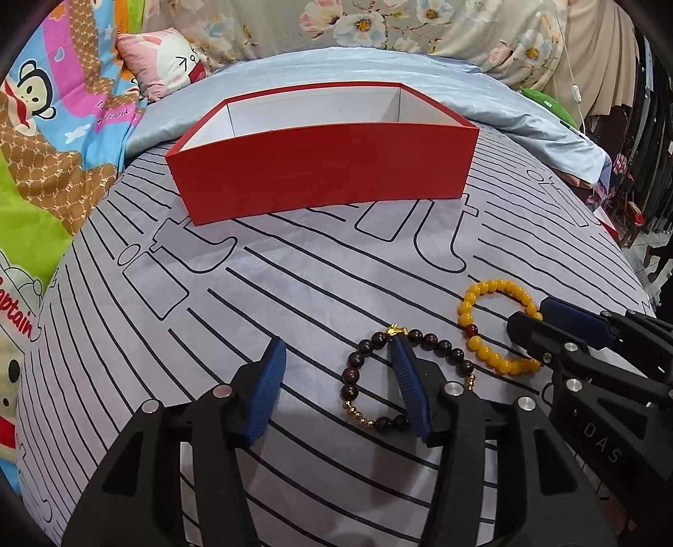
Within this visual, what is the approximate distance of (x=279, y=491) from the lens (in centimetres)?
8.0

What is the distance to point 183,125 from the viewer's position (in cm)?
31.4

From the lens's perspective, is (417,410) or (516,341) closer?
(417,410)

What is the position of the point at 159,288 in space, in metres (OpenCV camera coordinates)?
(-0.123, 0.011, 0.149)

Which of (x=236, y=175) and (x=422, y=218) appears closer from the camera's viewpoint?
(x=236, y=175)

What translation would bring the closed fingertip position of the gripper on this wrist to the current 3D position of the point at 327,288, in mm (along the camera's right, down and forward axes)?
(-5, -26, 17)

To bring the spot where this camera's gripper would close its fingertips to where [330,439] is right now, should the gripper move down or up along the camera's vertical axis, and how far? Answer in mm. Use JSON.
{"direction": "down", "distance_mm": 39}

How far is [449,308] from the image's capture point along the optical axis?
0.450ft

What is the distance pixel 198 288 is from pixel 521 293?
0.682 ft

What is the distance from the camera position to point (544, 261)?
0.503ft

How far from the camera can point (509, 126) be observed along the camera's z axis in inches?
14.39

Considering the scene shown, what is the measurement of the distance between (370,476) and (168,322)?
0.459 ft

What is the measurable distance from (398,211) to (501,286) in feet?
0.30

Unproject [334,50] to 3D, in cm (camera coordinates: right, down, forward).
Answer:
(-1.0, -90.8, 76.5)

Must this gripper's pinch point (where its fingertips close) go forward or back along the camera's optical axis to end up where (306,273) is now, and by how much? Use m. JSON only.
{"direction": "forward", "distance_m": 0.024}

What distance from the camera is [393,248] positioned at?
16.5 centimetres

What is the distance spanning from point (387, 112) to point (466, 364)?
31.5 cm

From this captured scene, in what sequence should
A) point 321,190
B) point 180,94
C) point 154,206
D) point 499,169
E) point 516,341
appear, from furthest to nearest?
point 180,94
point 499,169
point 154,206
point 321,190
point 516,341

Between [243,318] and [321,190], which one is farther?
[321,190]

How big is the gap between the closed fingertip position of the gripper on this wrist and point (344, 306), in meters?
0.02

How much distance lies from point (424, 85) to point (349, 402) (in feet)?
1.80

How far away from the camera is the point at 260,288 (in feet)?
0.49

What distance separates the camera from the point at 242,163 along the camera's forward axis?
0.15 meters

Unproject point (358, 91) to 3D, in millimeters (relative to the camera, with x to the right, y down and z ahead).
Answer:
(27, -229, 267)

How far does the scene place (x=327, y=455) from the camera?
0.303 ft

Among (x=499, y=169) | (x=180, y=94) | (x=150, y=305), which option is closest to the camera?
(x=150, y=305)

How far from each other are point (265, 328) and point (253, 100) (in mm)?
282
